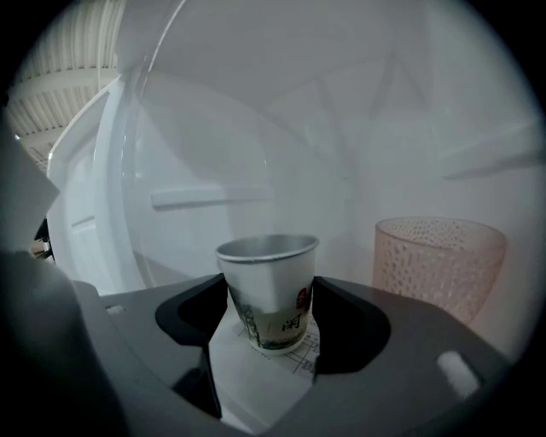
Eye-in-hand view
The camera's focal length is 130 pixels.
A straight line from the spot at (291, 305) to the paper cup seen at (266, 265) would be 3.3 cm long.
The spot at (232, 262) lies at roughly 6.4 cm from the camera.
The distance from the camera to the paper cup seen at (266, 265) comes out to 5.9 cm.
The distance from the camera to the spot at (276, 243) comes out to 10.3 cm.
